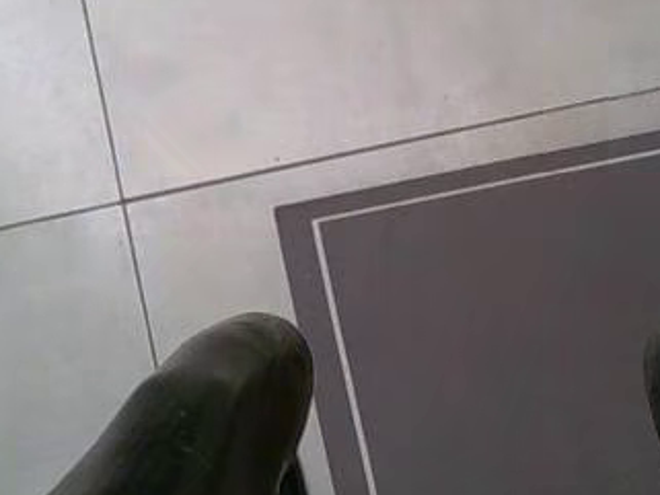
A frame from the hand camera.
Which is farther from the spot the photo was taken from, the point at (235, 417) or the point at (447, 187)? point at (447, 187)
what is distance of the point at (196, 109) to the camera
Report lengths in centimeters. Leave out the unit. 64.1
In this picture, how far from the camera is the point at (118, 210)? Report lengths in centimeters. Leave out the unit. 63.7
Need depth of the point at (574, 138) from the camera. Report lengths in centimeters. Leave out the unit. 62.5
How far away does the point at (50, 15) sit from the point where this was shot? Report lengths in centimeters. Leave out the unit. 64.8
